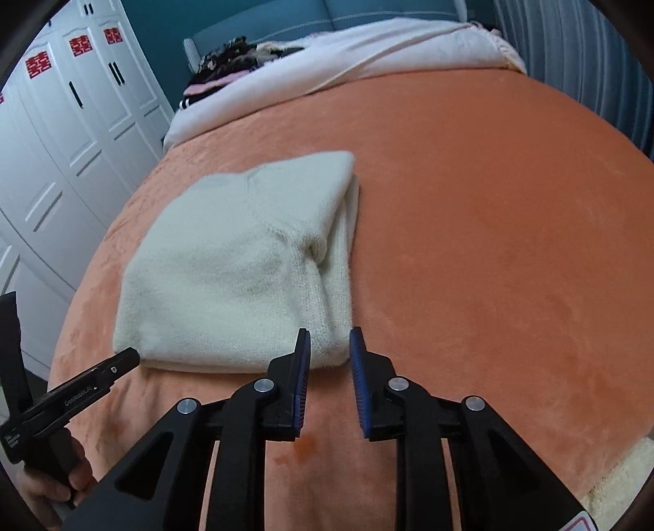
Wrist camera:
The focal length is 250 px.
[request] For my depth test, please say which of point (510, 352) and point (187, 276) is the farther object.
[reply] point (187, 276)
[request] Which one is more distant from the lens: point (470, 226) or point (129, 226)?
[reply] point (129, 226)
[request] Find the depth of point (134, 146). I need it in metres. Roughly is fine.
[reply] ~1.14 m
[request] Checking: how far is point (508, 93) from my camera right now, in metres? Roughly is fine.
[reply] ~0.50 m
[request] What depth does the camera see point (267, 403) at, in metres? Roughly is fine.
[reply] ~0.08 m
[request] In the actual world, point (470, 226) is how far from point (129, 226), in metres? Roughly is fine.
[reply] ~0.70 m
